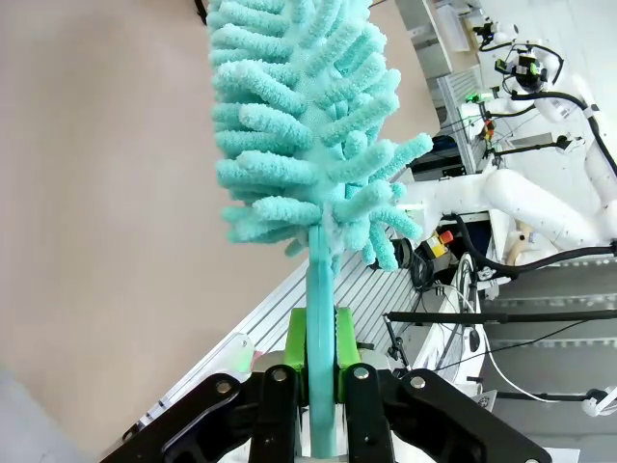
In the comparison between the surface at (492, 135) and the surface at (316, 61), the closer to the camera is the surface at (316, 61).
Of the surface at (303, 394) and the surface at (458, 352), the one in front from the camera's view is the surface at (303, 394).
From the viewpoint of this photo, the surface at (92, 131) is 30.0 cm away.
The straight-line distance between the surface at (303, 394) and the surface at (605, 269) is 442.5 cm.
Seen from the camera, the surface at (119, 323) lies at a depth of 31.3 cm.
The distance from the surface at (119, 323) to the surface at (458, 352) is 117.1 cm.
